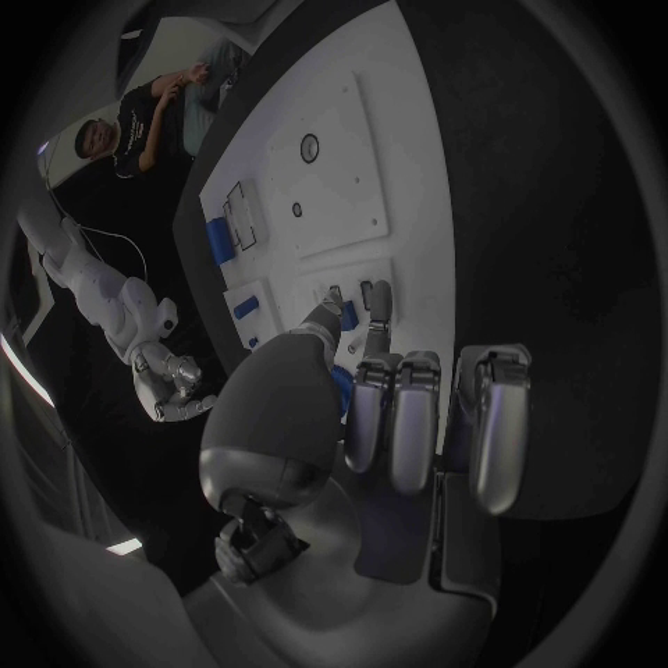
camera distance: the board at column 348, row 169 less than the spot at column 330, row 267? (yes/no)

Yes

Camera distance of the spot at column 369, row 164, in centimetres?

12.0cm

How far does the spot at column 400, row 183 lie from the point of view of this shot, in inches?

4.8in

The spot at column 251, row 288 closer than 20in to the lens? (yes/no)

Yes

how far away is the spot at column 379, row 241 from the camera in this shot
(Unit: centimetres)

15.0cm

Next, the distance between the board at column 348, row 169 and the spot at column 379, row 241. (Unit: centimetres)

5.5cm

